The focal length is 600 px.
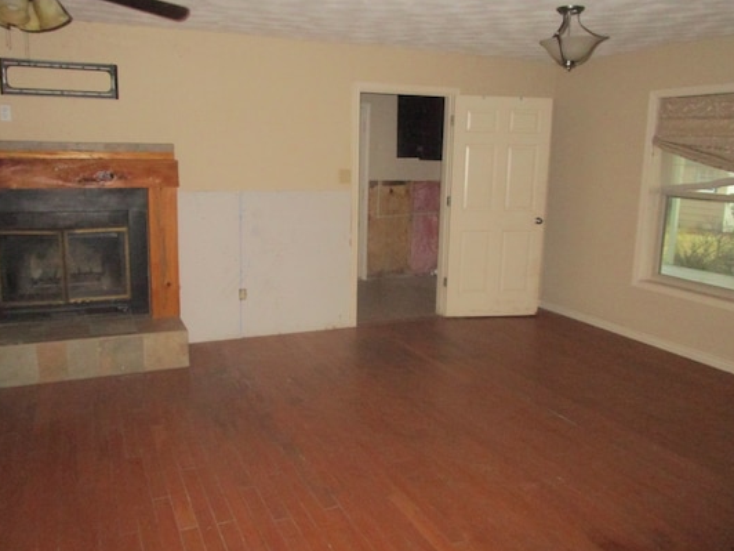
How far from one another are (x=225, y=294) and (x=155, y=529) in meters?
2.57

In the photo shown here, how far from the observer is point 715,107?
174 inches

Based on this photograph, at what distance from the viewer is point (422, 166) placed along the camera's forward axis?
292 inches

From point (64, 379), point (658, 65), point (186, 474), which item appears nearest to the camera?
point (186, 474)

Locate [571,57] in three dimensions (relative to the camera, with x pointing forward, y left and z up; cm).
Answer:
(354, -119, 127)

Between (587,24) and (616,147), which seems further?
(616,147)

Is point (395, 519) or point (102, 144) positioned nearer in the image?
point (395, 519)

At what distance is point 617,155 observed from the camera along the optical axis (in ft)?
17.1

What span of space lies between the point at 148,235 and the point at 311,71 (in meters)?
1.83

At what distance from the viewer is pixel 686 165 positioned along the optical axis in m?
4.82

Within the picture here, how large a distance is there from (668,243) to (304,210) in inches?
118

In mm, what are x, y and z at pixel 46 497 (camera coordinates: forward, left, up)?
(2604, 1407, -974)

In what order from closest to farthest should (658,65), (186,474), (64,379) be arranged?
1. (186,474)
2. (64,379)
3. (658,65)

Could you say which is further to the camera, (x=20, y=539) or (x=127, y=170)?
(x=127, y=170)

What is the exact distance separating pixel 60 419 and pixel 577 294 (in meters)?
4.44

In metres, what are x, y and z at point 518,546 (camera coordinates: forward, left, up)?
(2.40, -0.60, -1.07)

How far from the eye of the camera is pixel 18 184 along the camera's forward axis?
393 centimetres

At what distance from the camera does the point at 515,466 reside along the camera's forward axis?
301 cm

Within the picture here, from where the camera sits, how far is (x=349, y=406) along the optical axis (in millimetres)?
3640

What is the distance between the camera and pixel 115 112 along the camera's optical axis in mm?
4304

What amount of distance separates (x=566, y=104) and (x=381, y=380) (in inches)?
132

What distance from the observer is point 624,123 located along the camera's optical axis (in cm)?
513

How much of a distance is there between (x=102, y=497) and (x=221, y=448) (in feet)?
2.08
